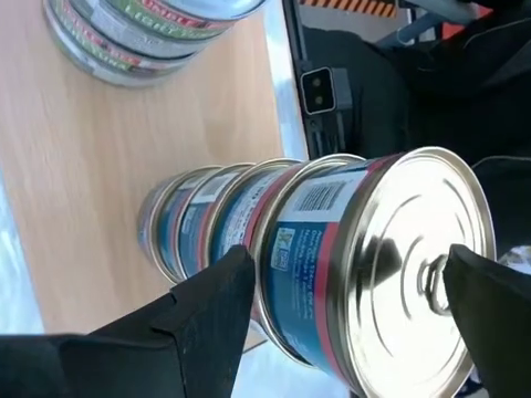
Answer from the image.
**The silver-lidded can at 185,20: lateral and vertical shift needed to align the TCP, in millimeters? Number only. Use signs: + is left and up.**
(69, 78)

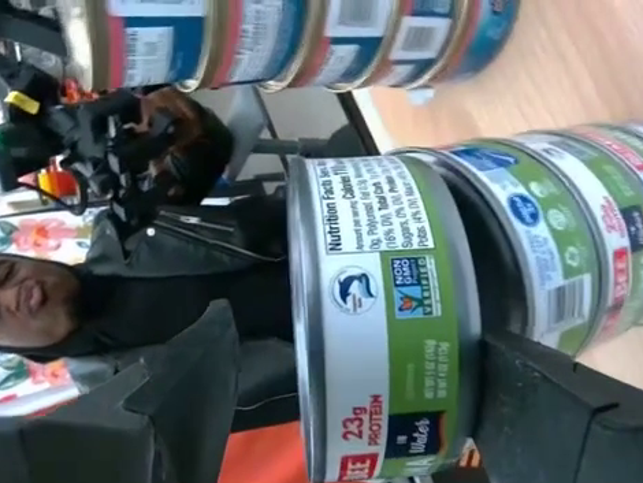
**The gold-lidded tin at 142,32: lateral and vertical shift needed to align the TCP, in millimeters? Number only. Use signs: + is left and up.**
(66, 72)

